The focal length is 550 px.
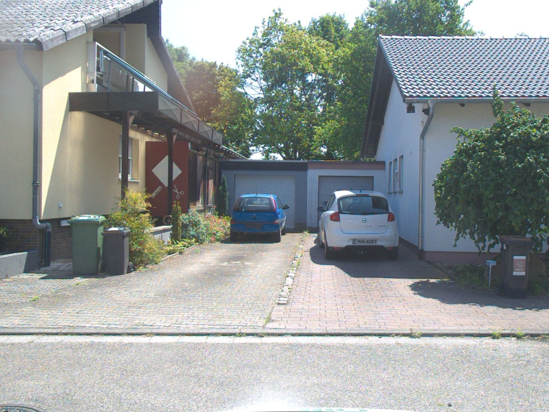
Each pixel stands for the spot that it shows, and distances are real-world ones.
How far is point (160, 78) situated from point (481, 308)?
14132mm

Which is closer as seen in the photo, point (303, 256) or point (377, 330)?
point (377, 330)

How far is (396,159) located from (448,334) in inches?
504

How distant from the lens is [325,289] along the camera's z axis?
928 centimetres

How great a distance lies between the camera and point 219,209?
21.5 meters

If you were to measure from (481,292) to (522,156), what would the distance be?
222 centimetres

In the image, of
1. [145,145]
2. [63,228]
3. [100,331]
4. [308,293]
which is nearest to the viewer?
[100,331]

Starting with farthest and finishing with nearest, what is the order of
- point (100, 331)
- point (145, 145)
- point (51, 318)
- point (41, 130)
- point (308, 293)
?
point (145, 145)
point (41, 130)
point (308, 293)
point (51, 318)
point (100, 331)

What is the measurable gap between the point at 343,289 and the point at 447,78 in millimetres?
6665

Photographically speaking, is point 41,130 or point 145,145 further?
point 145,145

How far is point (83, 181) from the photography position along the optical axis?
1292 cm

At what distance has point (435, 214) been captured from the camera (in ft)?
42.0

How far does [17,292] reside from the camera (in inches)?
341

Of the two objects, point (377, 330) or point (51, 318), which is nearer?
point (377, 330)

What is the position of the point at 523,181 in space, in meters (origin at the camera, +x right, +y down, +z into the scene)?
(4.00, -0.37, 8.77)

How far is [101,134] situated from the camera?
1392 cm

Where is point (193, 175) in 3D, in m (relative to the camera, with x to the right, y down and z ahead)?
(-2.58, -0.93, 17.77)

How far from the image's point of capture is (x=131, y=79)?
1534cm

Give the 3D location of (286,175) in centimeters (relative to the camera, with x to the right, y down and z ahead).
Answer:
(48, -117, 2265)

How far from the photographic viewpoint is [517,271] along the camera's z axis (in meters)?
8.44

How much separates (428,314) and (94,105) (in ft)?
27.2

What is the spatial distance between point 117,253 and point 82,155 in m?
3.37

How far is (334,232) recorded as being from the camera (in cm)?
1278
